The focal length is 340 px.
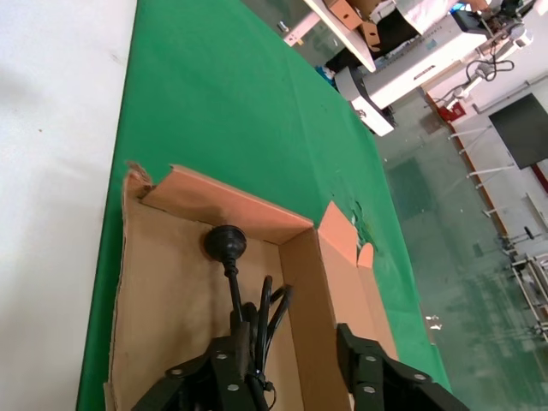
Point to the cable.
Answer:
(264, 318)

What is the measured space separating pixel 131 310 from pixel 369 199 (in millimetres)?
526

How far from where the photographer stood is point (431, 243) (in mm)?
3617

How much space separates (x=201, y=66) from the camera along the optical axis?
426 mm

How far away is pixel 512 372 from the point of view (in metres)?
3.758

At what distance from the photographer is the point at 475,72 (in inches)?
101.37

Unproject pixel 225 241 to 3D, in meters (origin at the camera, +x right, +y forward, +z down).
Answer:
(-0.042, 0.282, 0.028)

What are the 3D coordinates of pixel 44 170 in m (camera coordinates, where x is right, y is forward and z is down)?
(-0.160, 0.229, -0.026)

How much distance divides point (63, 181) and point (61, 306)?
0.089 meters

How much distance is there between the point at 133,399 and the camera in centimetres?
20.6

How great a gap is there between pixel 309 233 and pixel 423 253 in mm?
3295

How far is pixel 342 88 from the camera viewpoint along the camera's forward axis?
2769mm

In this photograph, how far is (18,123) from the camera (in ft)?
0.754

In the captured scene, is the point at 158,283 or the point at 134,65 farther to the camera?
the point at 134,65

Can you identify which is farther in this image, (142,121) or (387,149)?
(387,149)

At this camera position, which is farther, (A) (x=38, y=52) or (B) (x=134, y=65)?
(B) (x=134, y=65)

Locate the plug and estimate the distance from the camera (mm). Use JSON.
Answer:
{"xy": [225, 242], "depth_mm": 282}

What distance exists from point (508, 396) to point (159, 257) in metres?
4.326

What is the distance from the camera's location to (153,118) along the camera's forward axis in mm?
325
